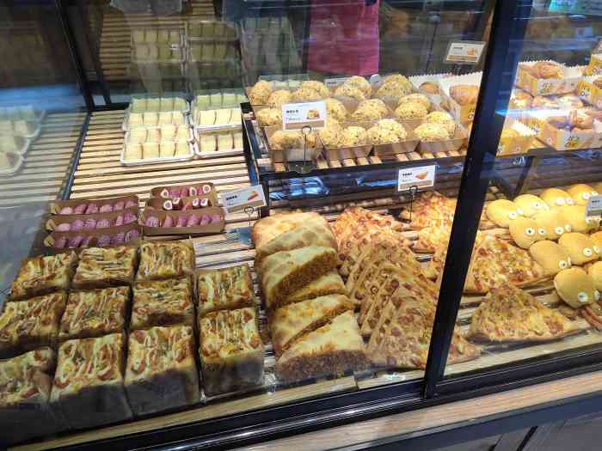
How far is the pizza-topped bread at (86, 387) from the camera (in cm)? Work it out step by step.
Endpoints: (89, 338), (89, 427)
Real span ≈ 12.9 cm
Apparent span = 427 - 338 = 89 px
Focal length ≈ 430 px
Depth = focal length · real span / apparent span = 430 · 12.9 / 89 = 62.3 cm
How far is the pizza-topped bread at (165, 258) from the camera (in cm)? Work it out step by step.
Endpoints: (138, 261), (194, 258)
Real span ≈ 10.6 cm
Apparent span = √((194 - 138)² + (261 - 258)²) = 56 px
Depth = focal length · real span / apparent span = 430 · 10.6 / 56 = 81.4 cm
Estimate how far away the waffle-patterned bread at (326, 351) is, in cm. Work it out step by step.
Endpoints: (275, 364), (362, 337)
Real span ≈ 15.9 cm
Apparent span = √((362 - 275)² + (364 - 337)²) = 91 px
Depth = focal length · real span / apparent span = 430 · 15.9 / 91 = 75.1 cm
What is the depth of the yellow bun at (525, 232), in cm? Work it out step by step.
Endpoints: (514, 242), (542, 226)
Real span ≈ 7.2 cm
Apparent span = √((542 - 514)² + (242 - 226)²) = 32 px
Depth = focal length · real span / apparent span = 430 · 7.2 / 32 = 96.8 cm
